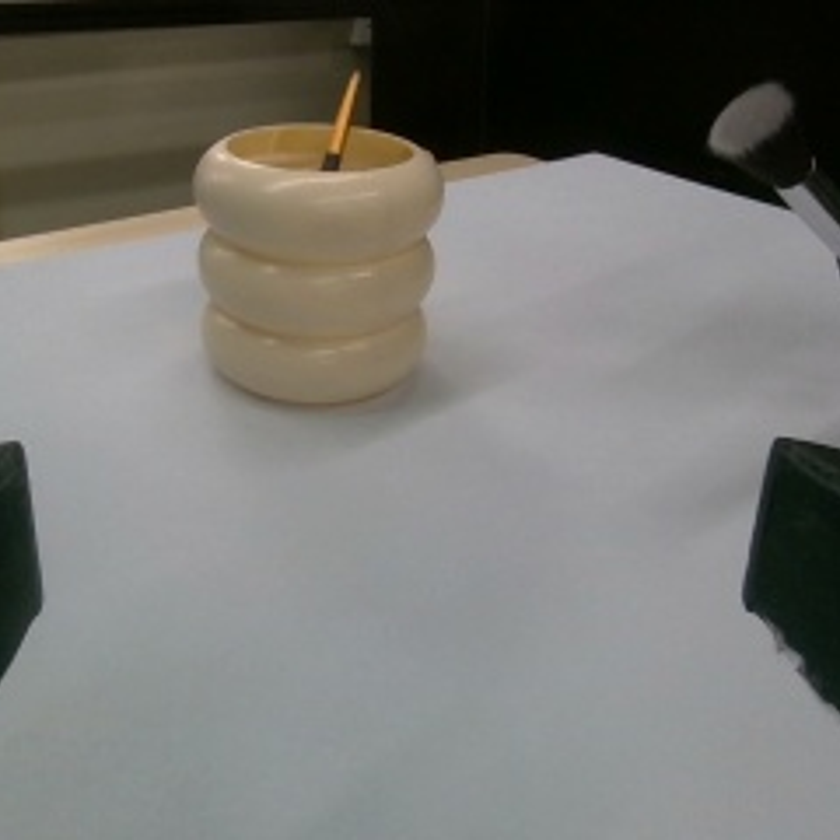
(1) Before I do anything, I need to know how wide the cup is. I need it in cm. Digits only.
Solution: 9.6
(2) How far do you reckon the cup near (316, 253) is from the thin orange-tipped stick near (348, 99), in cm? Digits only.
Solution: 9.4
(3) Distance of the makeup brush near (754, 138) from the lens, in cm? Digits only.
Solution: 24.3
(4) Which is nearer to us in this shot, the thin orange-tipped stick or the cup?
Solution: cup
